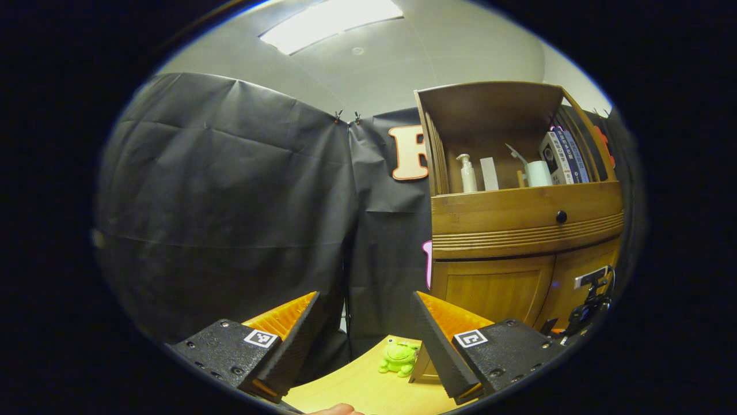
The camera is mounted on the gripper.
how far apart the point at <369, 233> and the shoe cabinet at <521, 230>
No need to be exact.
Around 63cm.
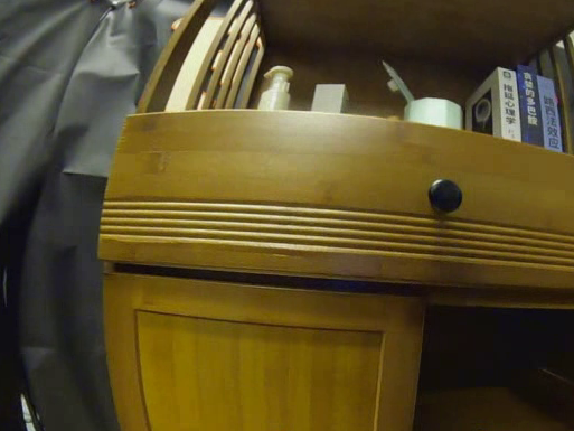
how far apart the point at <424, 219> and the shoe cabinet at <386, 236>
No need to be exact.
Around 3cm.
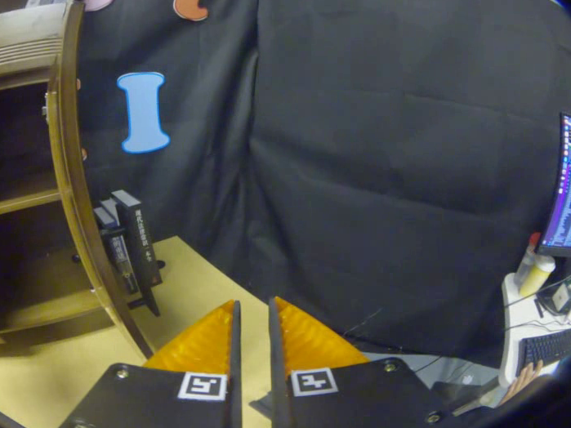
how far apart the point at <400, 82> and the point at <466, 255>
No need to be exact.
Around 56cm.
